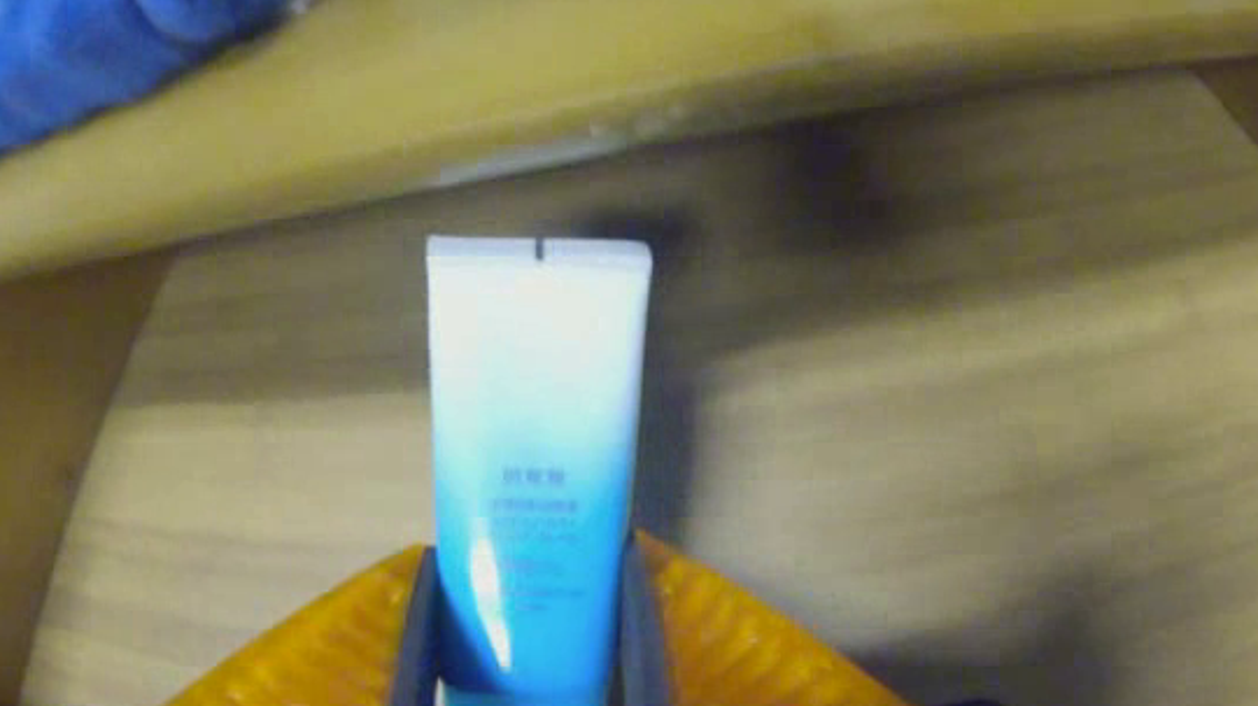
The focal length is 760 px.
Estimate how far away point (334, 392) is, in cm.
25.3
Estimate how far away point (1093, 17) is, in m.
0.12
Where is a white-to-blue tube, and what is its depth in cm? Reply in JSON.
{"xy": [541, 299], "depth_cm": 12.2}
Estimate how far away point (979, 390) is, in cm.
17.8
